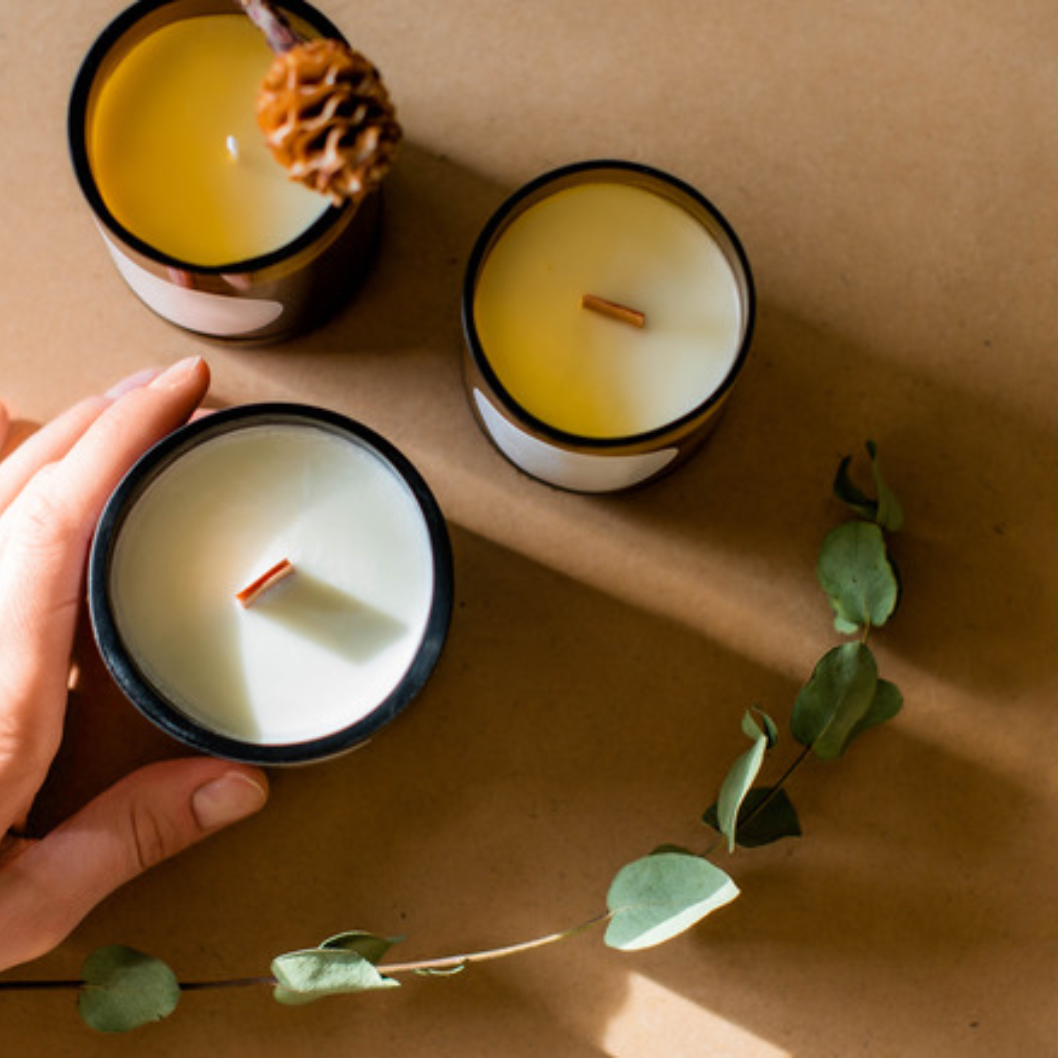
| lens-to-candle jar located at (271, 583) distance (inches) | 17.2 |
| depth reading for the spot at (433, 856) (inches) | 19.1 |
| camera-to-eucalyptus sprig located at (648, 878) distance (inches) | 17.6 |
